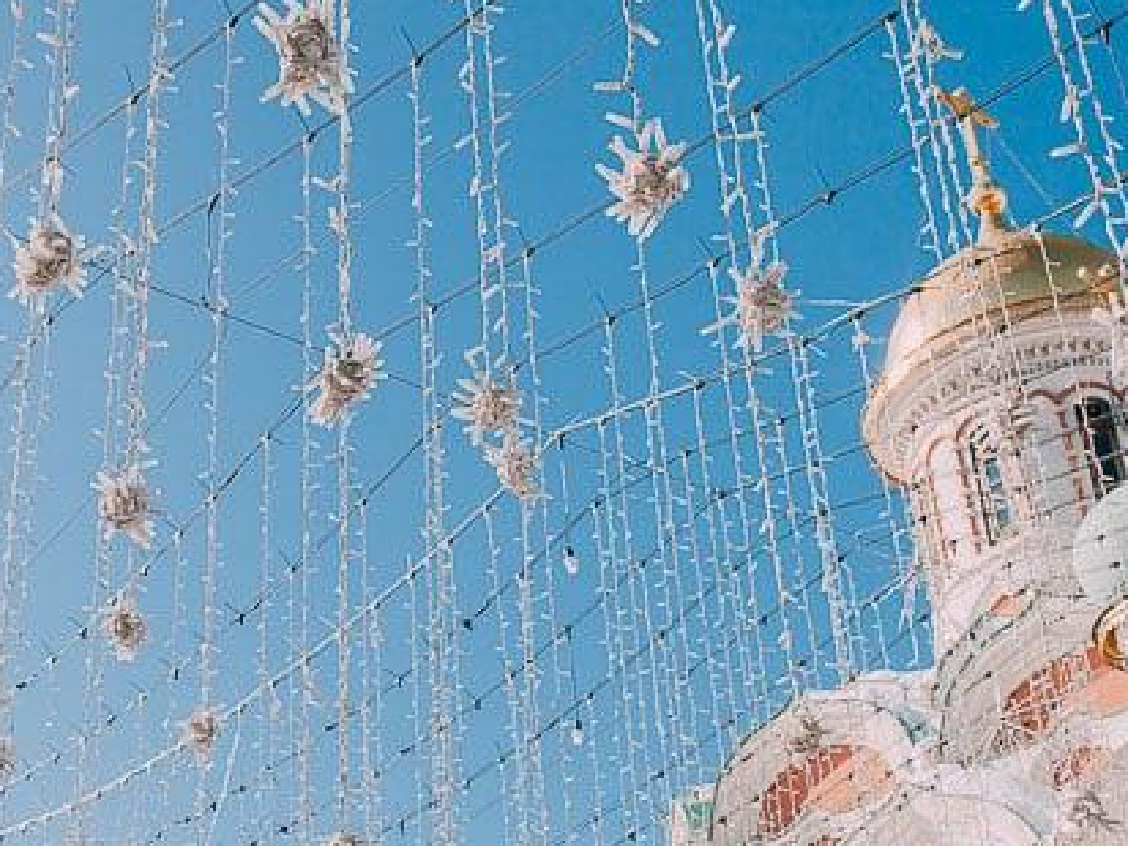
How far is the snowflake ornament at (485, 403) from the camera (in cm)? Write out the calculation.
Endpoints: (488, 370), (488, 444)
True size ~ 29.9 cm
Size in pixels = 444 - 370 = 74 px
Focal length ~ 1580 px
Distance = focal length * true size / size in pixels = 1580 * 29.9 / 74 = 638.4 cm
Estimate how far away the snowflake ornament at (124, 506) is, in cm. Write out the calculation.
Endpoints: (135, 469), (135, 543)
True size ~ 31.4 cm
Size in pixels = 543 - 469 = 74 px
Distance = focal length * true size / size in pixels = 1580 * 31.4 / 74 = 670.4 cm
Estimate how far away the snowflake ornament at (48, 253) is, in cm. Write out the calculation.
Endpoints: (49, 216), (48, 295)
True size ~ 28.8 cm
Size in pixels = sqrt((49 - 48)**2 + (295 - 216)**2) = 79 px
Distance = focal length * true size / size in pixels = 1580 * 28.8 / 79 = 576.0 cm
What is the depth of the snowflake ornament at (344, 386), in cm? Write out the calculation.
Endpoints: (365, 335), (320, 426)
True size ~ 39.5 cm
Size in pixels = sqrt((365 - 320)**2 + (426 - 335)**2) = 102 px
Distance = focal length * true size / size in pixels = 1580 * 39.5 / 102 = 611.9 cm
